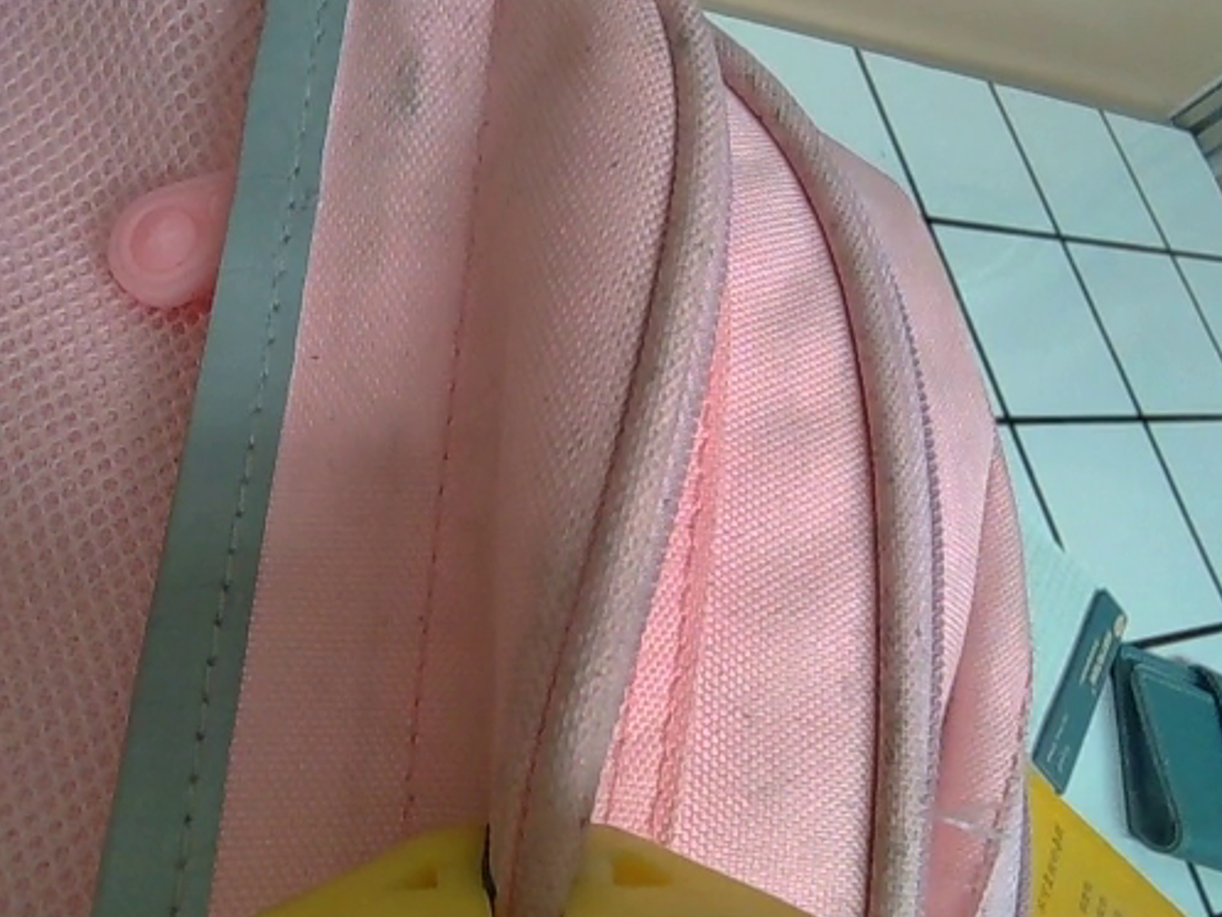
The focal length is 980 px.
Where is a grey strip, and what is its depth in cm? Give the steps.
Pixel: (153, 873)
Endpoints: (179, 478), (269, 494)
Apparent size = √((269 - 179)² + (494 - 478)²) = 91 px
Real size ≈ 1.0 cm
Distance from the camera = focal length · real size / apparent size = 980 · 1.0 / 91 = 10.8 cm
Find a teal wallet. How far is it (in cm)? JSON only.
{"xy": [1203, 751], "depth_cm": 35.7}
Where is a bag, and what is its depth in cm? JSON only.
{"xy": [608, 488], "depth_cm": 8.7}
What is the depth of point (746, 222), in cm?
12.0
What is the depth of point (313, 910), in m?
0.074
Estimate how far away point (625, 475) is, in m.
0.087
